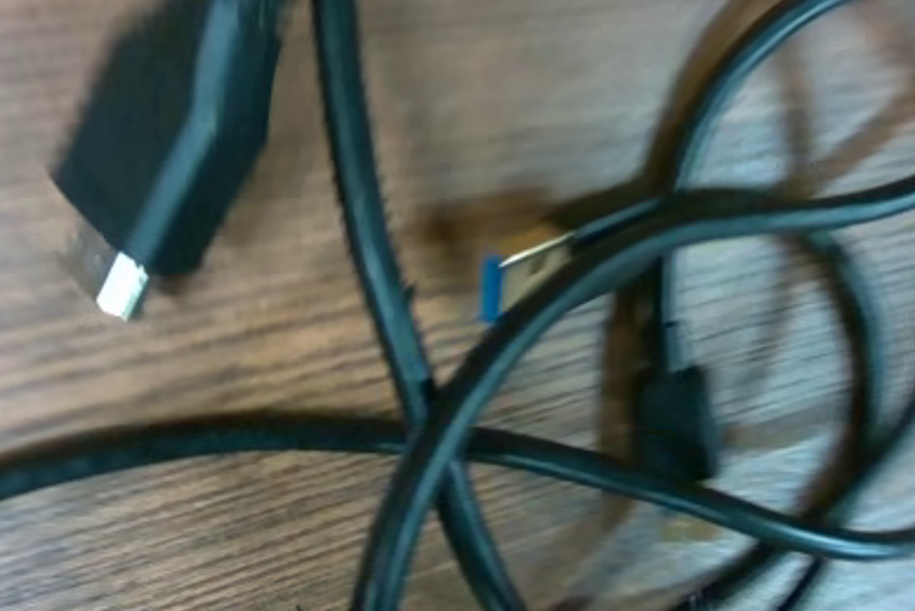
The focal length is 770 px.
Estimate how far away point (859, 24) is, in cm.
14.4
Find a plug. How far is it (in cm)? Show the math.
Pixel: (173, 128)
Edges: (91, 92), (250, 165)
Apparent span = √((250 − 91)² + (165 − 92)²) = 175 px
Physical span ≈ 2.0 cm
Distance = focal length × physical span ÷ apparent span = 770 × 2.0 ÷ 175 = 8.8 cm
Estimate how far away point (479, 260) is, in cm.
12.5
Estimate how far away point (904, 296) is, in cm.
16.5
